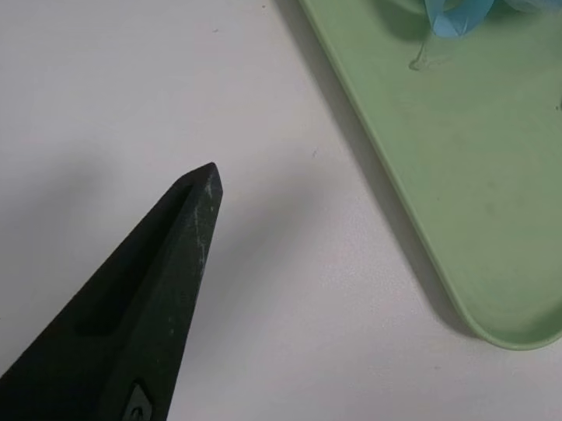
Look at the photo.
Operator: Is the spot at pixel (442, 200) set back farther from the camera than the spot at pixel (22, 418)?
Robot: yes
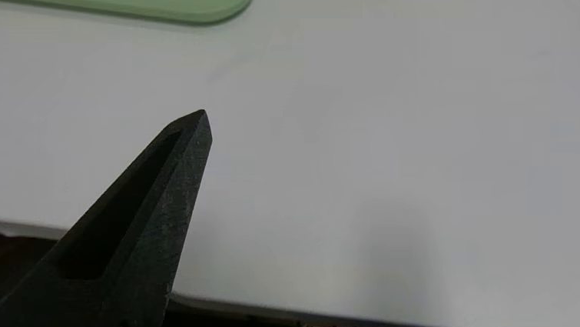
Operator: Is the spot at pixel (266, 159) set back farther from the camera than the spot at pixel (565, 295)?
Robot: yes
